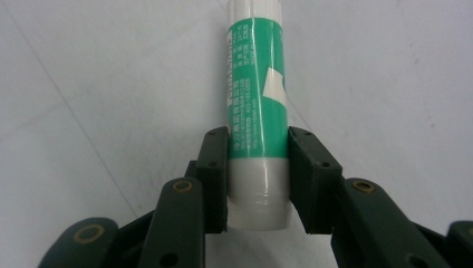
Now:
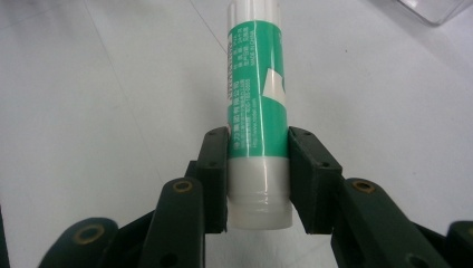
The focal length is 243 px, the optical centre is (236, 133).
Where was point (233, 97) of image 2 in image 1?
moved
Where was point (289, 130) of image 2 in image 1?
on the gripper
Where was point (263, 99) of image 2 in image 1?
moved
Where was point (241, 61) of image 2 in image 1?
moved
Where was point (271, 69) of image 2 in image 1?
moved
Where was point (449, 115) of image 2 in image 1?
out of view
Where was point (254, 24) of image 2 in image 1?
moved
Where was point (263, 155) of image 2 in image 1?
moved
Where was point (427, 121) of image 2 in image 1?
out of view
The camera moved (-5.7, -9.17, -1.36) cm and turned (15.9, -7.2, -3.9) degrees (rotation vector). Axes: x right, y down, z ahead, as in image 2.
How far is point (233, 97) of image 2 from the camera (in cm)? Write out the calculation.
Same point in image 1: it moved, so can't triangulate
Depth ≈ 8.7 cm
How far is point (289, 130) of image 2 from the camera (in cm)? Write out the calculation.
Same point in image 1: it moves with the camera, so can't triangulate
Depth ≈ 9.3 cm
